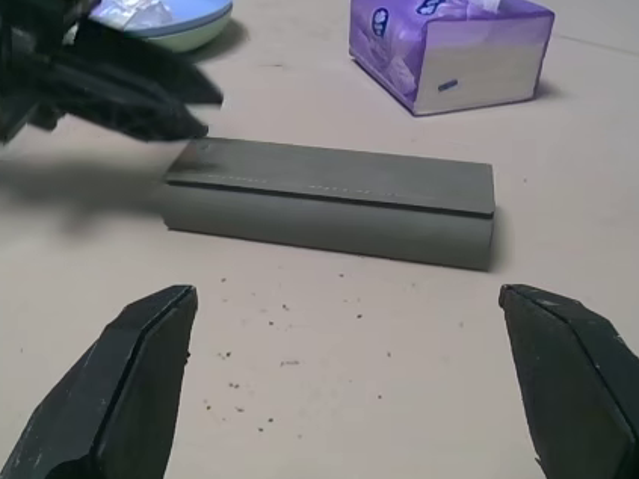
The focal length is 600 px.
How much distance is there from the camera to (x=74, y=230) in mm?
281

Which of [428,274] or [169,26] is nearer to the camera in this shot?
[428,274]

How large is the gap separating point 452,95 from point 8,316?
0.967ft

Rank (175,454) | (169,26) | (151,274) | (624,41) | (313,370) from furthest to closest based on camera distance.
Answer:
(624,41)
(169,26)
(151,274)
(313,370)
(175,454)

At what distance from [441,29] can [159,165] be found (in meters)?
0.188

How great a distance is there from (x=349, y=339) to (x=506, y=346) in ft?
0.192

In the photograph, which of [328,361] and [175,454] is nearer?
[175,454]

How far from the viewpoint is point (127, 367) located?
0.298 feet

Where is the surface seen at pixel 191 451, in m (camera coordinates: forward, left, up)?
(0.184, 0.040, -0.066)

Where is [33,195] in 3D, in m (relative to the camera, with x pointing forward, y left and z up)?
(0.305, 0.149, 0.023)

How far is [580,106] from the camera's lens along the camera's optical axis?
410 mm

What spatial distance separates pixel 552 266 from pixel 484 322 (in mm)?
52

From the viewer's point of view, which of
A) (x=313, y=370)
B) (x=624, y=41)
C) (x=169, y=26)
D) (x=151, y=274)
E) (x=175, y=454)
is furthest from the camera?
(x=624, y=41)

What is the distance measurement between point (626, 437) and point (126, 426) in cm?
6.9

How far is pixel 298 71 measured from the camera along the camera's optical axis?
461mm

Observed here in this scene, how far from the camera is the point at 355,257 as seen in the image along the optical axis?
0.888 feet

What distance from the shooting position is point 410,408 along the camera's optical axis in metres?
0.201

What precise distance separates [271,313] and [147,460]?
5.72 inches

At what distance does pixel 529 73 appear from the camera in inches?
15.97

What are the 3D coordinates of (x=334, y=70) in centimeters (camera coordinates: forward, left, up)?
(46.5, -1.2, 13.0)

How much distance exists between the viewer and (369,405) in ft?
0.662

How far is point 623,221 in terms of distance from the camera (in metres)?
0.298

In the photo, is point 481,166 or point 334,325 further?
point 481,166
